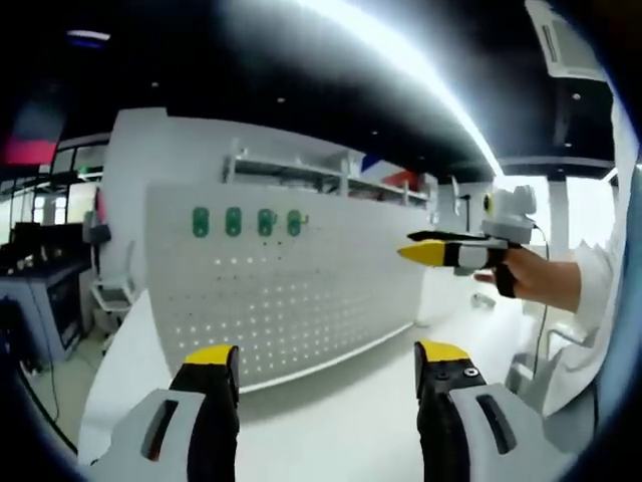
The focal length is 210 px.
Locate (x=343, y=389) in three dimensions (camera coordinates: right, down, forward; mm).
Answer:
(39, 281, 349)

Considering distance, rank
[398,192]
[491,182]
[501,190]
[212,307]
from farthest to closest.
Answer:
[491,182] → [398,192] → [212,307] → [501,190]

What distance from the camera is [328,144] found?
3310 mm

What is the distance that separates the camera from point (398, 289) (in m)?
0.564

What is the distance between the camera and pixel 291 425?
0.816 feet

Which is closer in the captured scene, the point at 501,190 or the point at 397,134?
the point at 501,190

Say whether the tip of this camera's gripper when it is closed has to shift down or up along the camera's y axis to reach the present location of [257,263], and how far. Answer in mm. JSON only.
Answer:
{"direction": "up", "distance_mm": 22}

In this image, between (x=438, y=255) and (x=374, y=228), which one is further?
(x=374, y=228)

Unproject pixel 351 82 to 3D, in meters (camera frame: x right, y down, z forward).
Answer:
(0.314, -1.828, 1.878)

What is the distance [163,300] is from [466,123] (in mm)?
3447

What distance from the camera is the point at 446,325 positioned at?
59.6cm

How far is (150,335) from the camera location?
430 mm

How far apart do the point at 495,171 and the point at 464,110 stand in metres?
2.699

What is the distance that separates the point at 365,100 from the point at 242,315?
9.169 ft

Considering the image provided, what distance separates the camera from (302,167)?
248.4 cm

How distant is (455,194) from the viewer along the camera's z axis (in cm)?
181.6

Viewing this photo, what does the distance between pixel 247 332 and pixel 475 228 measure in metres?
5.450

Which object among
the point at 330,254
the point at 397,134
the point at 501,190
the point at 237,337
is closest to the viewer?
the point at 501,190

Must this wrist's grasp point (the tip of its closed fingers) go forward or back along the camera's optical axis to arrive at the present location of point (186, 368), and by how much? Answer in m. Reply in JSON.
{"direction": "back", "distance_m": 0.054}

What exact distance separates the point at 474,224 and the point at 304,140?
4.289 m

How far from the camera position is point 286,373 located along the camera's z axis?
1.220 ft

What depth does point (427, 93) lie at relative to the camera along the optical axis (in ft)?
6.334

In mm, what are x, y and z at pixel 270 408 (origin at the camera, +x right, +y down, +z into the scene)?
(-93, 283, 284)

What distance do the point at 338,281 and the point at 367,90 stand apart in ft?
8.277

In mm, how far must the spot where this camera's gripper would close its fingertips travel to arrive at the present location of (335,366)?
380

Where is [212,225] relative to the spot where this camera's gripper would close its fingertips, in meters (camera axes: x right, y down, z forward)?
(-0.159, -0.080, 0.155)

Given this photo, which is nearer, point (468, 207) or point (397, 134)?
point (468, 207)
